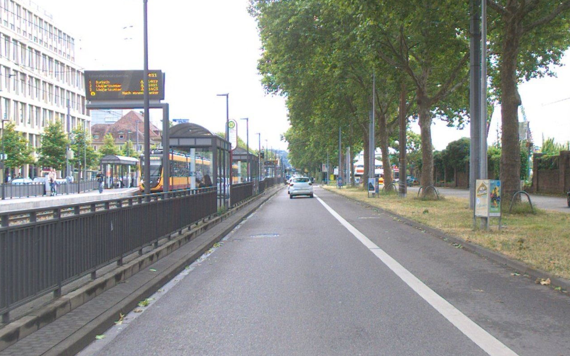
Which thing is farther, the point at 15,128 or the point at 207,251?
the point at 15,128

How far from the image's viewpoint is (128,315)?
818 centimetres

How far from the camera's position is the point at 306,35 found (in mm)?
34741

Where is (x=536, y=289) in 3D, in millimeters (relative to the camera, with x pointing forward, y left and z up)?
(9559, -3346, -1416)

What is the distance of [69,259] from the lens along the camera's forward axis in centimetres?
831

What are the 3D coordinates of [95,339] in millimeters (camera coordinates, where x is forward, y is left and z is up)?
(6934, 1798, -1454)

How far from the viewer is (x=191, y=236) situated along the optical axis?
1684 cm

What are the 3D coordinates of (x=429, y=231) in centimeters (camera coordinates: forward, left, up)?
(1842, -369, -129)

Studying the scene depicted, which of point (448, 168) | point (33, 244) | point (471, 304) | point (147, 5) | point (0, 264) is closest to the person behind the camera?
point (0, 264)

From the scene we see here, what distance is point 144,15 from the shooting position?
45.1ft

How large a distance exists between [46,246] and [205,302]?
236cm

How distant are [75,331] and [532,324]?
451 cm

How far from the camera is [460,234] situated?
639 inches

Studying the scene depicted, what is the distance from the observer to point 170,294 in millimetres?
9939

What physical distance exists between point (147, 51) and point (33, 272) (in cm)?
733

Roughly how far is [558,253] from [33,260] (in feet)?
29.9

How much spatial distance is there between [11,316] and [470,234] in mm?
11365

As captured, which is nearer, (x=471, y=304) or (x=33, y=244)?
(x=33, y=244)

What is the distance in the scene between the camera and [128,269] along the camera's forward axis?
1053 centimetres

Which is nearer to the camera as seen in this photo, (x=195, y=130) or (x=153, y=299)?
(x=153, y=299)

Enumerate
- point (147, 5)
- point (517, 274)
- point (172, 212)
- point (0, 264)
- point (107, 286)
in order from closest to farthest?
point (0, 264), point (107, 286), point (517, 274), point (147, 5), point (172, 212)

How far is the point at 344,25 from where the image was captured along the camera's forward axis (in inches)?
1308

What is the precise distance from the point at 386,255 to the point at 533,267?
10.8 ft
